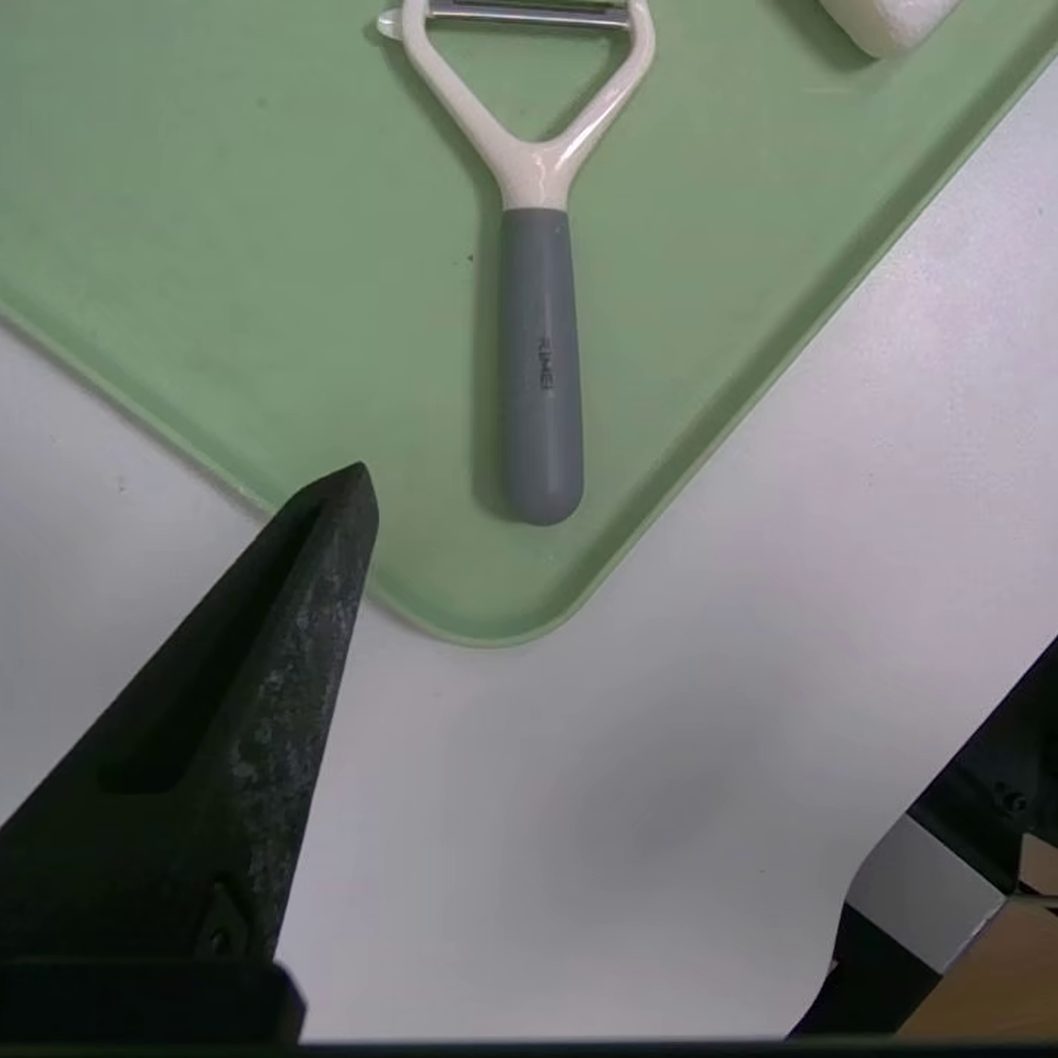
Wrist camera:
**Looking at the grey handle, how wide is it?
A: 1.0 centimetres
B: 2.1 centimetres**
B

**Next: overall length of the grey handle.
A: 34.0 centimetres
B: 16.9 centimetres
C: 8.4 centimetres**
C

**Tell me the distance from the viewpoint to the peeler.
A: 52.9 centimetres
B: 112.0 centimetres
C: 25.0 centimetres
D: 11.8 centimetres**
C

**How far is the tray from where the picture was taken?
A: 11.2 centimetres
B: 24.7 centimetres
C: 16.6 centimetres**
B

